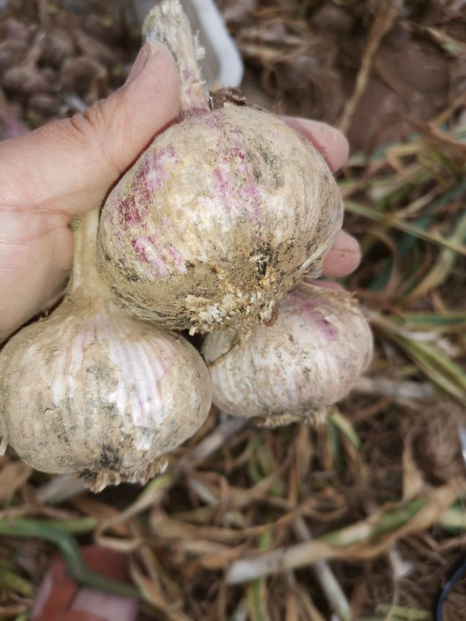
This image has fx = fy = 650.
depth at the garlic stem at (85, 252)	20.5 centimeters
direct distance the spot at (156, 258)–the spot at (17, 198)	6.3 centimeters
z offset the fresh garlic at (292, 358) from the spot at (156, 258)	3.1 centimeters
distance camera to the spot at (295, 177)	16.8 centimeters
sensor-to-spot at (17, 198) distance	20.3 centimeters
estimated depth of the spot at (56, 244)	21.6 centimeters
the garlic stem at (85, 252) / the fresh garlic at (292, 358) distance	7.3 centimeters
